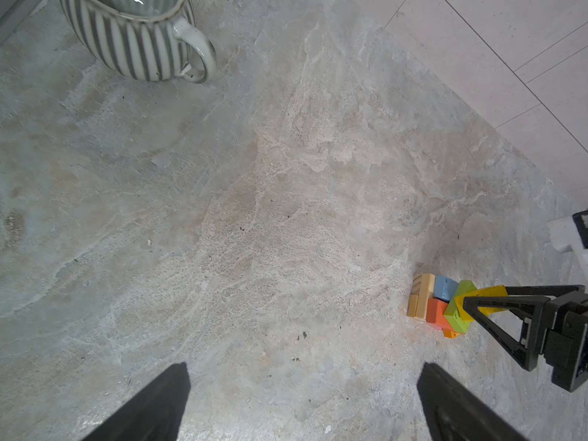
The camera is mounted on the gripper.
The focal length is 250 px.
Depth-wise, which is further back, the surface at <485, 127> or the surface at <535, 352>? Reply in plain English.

I'd go with the surface at <485, 127>.

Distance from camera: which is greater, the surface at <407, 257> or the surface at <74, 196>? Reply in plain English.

The surface at <407, 257> is more distant.

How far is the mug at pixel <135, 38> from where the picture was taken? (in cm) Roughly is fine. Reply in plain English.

Approximately 22 centimetres.

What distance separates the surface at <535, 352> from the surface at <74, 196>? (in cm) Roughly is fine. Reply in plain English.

I'd say 44 centimetres.

